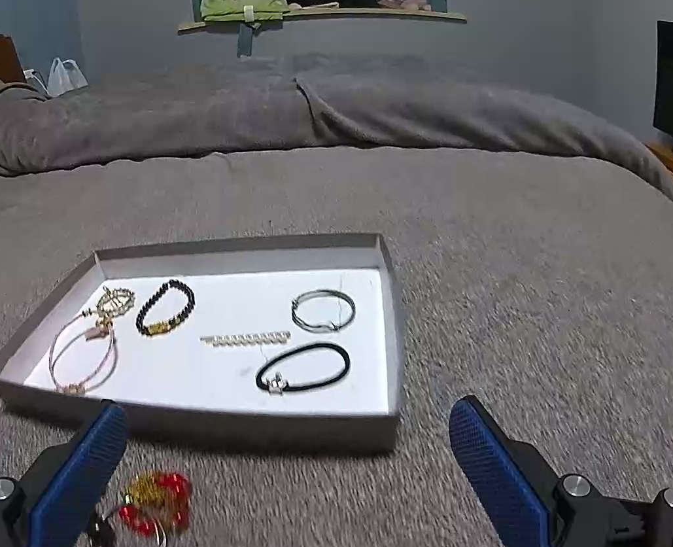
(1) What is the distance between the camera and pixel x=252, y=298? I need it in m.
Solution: approx. 0.334 meters
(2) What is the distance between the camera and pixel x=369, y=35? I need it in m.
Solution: approx. 1.976 meters
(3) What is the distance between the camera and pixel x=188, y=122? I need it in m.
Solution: approx. 0.736 meters
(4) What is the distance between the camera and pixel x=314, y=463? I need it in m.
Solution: approx. 0.200 meters
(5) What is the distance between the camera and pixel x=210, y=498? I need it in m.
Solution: approx. 0.180 meters
